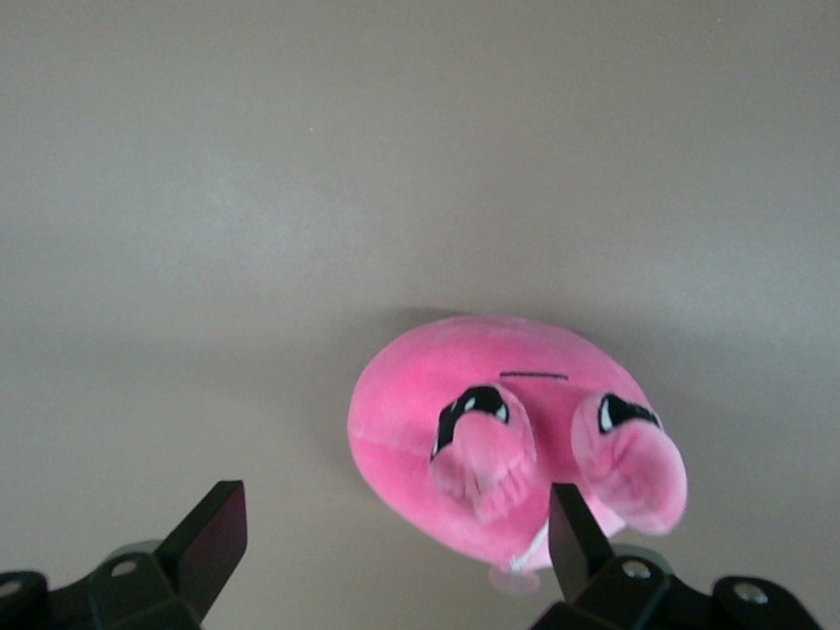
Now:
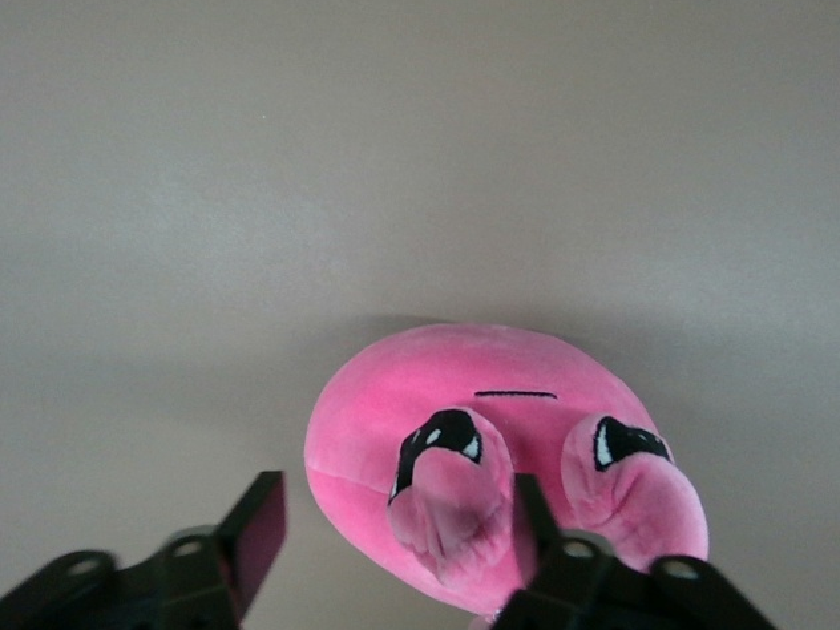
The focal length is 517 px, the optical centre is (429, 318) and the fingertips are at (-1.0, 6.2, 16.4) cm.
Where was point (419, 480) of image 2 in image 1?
[459, 437]
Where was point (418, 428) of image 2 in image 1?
[454, 399]
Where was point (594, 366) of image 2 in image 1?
[600, 354]
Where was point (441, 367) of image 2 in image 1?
[471, 351]
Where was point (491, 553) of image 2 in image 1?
[516, 494]
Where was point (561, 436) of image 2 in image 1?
[571, 409]
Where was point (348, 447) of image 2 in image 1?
[391, 417]
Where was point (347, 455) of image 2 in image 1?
[390, 424]
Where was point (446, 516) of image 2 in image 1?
[482, 463]
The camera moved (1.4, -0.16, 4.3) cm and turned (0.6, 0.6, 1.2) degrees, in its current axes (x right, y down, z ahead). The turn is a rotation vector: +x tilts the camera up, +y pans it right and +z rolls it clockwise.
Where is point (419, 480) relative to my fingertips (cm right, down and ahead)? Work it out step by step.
Same point in image 1: (459, 437)
Lens distortion: small
Corrected for the turn = (459, 437) rotated by (-0.6, -0.6, -1.2) degrees = (456, 442)
Parallax in y = 442 - 480 = -38 px
Pixels from centre = 442 - 318 = 124 px
Depth = (focal length * move down - pixels from centre * move ahead) / parallax = (517 * (-0.16) - 124 * 4.3) / (-38) = (-82.72 - 533.2) / (-38) = -615.92 / (-38) = 16.2 cm
Right of the camera = (x - centre x) * depth / focal length = (419 - 429) * 16.2 / 517 = -0.3 cm
Down from the camera = (y - centre y) * depth / focal length = (480 - 318) * 16.2 / 517 = 5.1 cm
Offset = (right, down, depth) - fingertips = (-0.3, 5.1, 16.2) - (-1.0, 6.2, 16.4) = (0.7, -1.1, -0.2) cm
Would the fingertips close on that exact spot? maybe
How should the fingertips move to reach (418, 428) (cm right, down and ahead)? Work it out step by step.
Same point in image 1: (454, 399)
Lens distortion: small
Corrected for the turn = (454, 399) rotated by (-0.6, -0.6, -1.2) degrees = (450, 404)
Parallax in x = 450 - 418 = 32 px
Pixels from centre = 450 - 429 = 21 px
Depth = (focal length * move right - pixels from centre * move ahead) / parallax = (517 * 1.4 - 21 * 4.3) / 32 = (723.8 - 90.3) / 32 = 633.5 / 32 = 19.8 cm
Right of the camera = (x - centre x) * depth / focal length = (418 - 429) * 19.8 / 517 = -0.4 cm
Down from the camera = (y - centre y) * depth / focal length = (428 - 318) * 19.8 / 517 = 4.2 cm
Offset = (right, down, depth) - fingertips = (-0.4, 4.2, 19.8) - (-1.0, 6.2, 16.4) = (0.6, -2.0, 3.4) cm
Would the fingertips close on that exact spot? no
